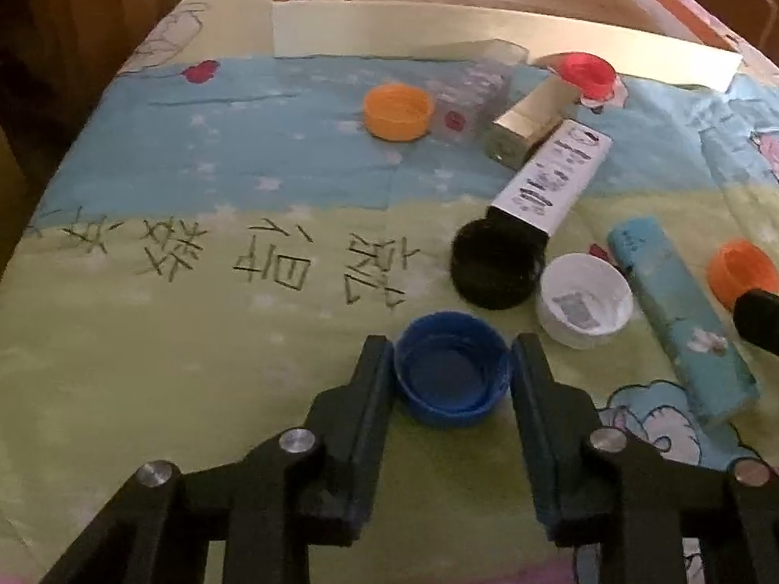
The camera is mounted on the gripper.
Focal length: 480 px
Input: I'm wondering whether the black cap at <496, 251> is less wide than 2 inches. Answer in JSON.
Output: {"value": true}
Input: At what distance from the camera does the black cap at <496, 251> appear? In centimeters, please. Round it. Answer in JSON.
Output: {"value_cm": 15}
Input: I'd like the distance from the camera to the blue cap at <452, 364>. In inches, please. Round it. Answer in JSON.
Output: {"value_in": 5}
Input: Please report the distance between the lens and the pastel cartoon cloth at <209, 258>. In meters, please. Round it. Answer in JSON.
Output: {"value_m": 0.14}
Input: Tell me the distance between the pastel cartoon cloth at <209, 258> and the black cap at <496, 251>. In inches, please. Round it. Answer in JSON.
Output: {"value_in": 4}
